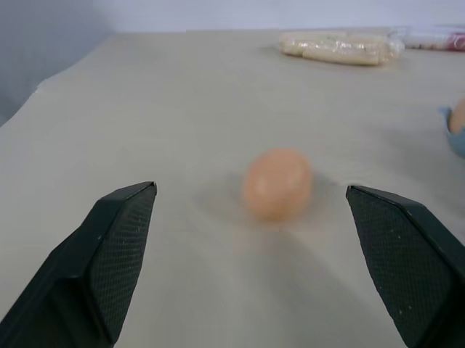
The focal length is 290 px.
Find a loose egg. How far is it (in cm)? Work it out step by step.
Position in the image: (277, 183)
Endpoints: (243, 185), (312, 185)
Span in the image = 312 - 243 = 69 px
True span ≈ 4.0 cm
Depth = focal length × true span / span in the image = 290 × 4.0 / 69 = 16.8 cm
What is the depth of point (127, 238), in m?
0.075
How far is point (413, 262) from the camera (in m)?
0.067
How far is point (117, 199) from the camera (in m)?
0.076
